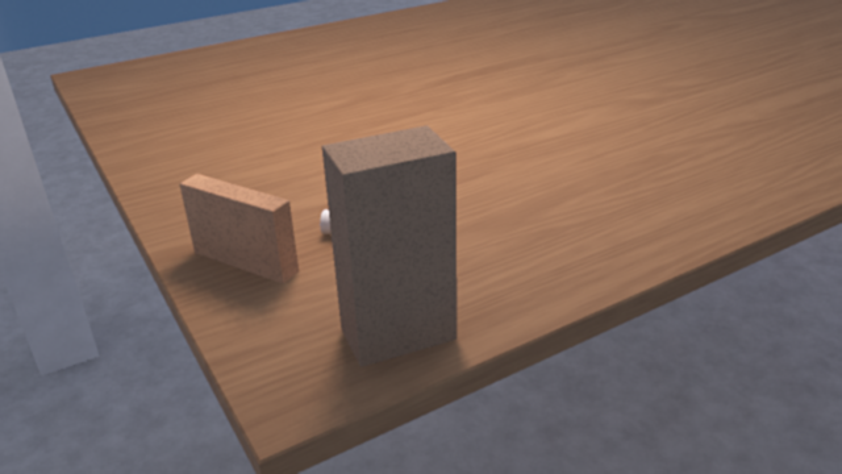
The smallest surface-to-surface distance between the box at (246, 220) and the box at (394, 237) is 3.8 inches.
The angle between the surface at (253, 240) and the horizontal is 90 degrees.
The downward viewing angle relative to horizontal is 32 degrees.
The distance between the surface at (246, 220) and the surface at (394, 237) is 8.0 inches.
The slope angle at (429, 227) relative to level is 90 degrees.
